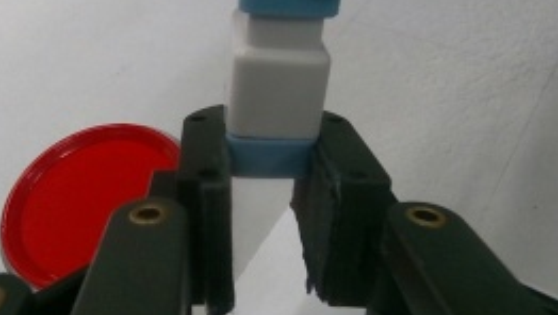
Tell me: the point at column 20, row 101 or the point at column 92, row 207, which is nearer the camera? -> The point at column 92, row 207.
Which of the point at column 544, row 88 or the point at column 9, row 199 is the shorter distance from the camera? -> The point at column 9, row 199.
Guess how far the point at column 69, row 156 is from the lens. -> 18.5 centimeters.
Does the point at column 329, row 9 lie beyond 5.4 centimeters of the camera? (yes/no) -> Yes.
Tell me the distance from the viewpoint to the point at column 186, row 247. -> 6.8 centimeters.
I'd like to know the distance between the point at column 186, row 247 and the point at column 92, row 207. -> 11.7 centimeters.
